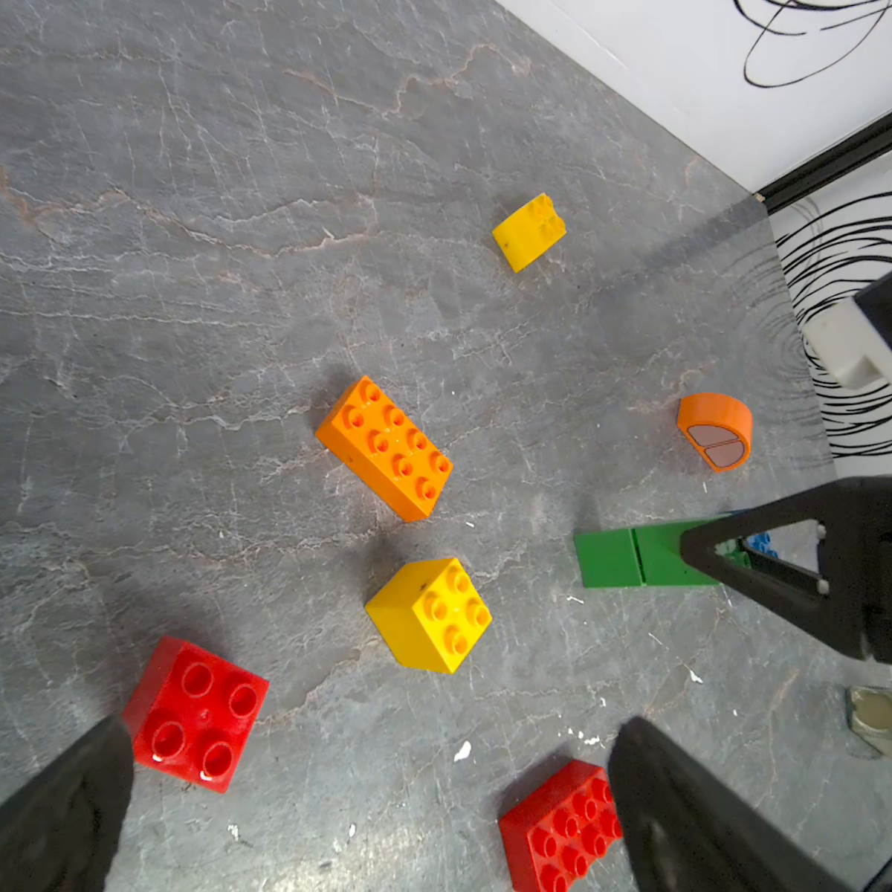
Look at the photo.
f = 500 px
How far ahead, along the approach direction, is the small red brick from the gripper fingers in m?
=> ~0.037 m
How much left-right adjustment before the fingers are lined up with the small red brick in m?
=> 0.053 m to the left
